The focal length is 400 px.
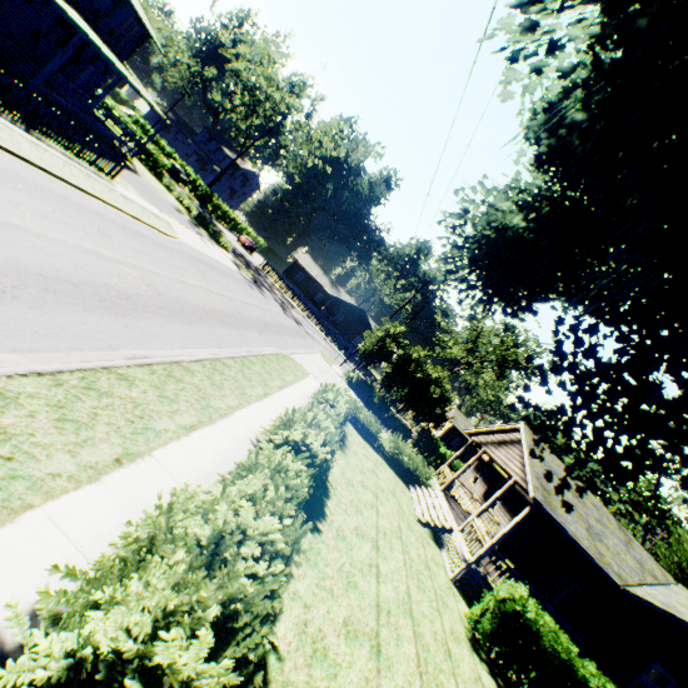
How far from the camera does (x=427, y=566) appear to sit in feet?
46.9

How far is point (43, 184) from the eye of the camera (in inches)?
508

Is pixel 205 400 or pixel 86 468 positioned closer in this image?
pixel 86 468

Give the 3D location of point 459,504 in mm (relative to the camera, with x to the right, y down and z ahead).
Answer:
(7236, 10049, 24891)

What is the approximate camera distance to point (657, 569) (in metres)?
18.4

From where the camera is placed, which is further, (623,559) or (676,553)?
(676,553)

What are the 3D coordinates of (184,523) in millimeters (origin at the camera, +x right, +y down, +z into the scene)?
(-1970, 2217, 4970)

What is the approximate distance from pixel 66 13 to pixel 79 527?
24.5 meters

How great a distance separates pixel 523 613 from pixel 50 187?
1988 centimetres

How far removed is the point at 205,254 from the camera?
2720cm

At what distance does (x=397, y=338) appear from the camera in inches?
1439

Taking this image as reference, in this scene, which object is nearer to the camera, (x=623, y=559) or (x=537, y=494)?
(x=537, y=494)

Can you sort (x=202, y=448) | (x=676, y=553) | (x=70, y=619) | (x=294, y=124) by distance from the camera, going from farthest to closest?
(x=294, y=124) → (x=676, y=553) → (x=202, y=448) → (x=70, y=619)

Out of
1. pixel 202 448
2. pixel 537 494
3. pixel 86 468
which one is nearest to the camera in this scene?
pixel 86 468

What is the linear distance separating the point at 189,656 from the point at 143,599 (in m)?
0.64

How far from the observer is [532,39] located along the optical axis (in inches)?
256

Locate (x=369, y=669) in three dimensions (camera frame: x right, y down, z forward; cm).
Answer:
(46, 590, 722)

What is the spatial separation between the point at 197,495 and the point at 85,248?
9004 millimetres

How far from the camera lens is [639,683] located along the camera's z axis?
71.0 ft

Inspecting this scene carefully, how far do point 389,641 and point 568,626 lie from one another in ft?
34.9

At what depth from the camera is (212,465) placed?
804 centimetres

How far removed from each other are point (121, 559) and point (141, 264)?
41.0 ft

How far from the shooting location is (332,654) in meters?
6.73
